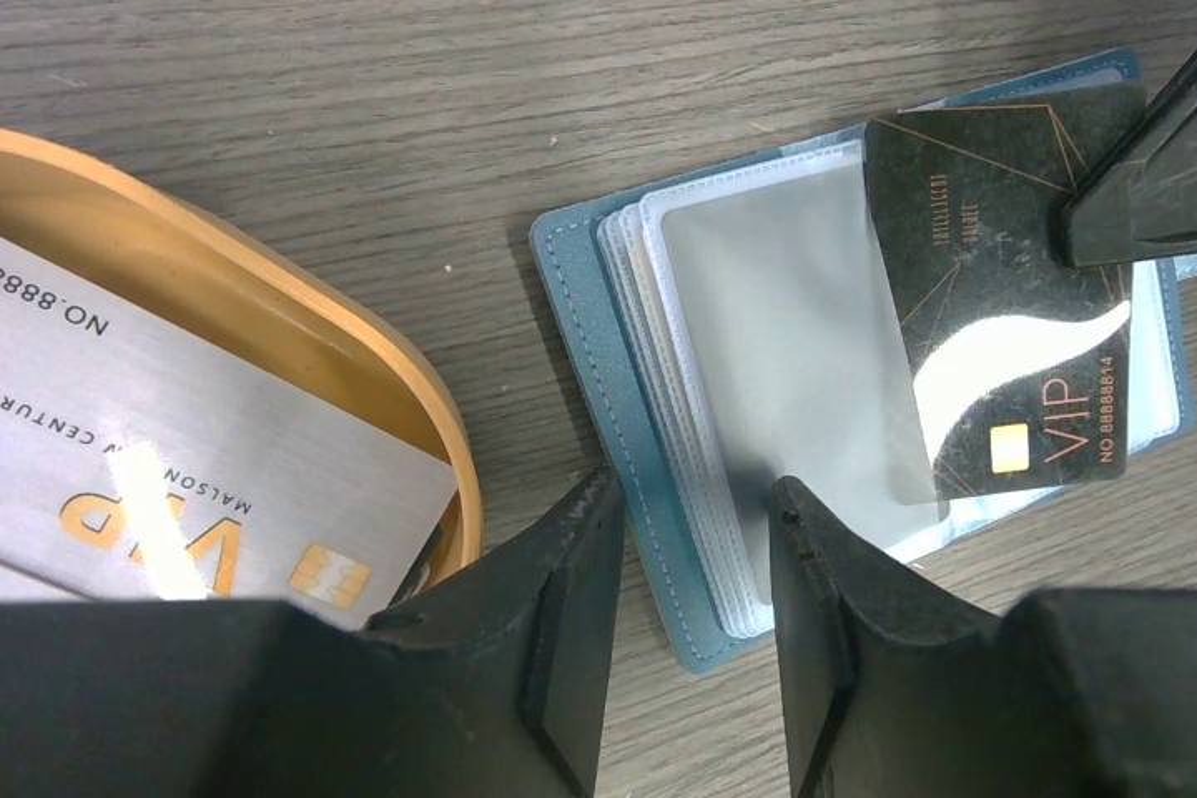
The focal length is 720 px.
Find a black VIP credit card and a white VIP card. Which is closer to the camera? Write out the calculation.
Black VIP credit card: pixel (1014, 323), depth ≈ 15.5 cm
White VIP card: pixel (198, 486), depth ≈ 11.5 cm
Comparison: 11.5 < 15.5
Closer to the camera: white VIP card
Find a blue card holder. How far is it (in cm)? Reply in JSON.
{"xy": [566, 228], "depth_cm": 14.1}
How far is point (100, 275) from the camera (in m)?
0.118
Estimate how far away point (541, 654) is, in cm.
7.4
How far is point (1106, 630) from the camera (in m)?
0.033
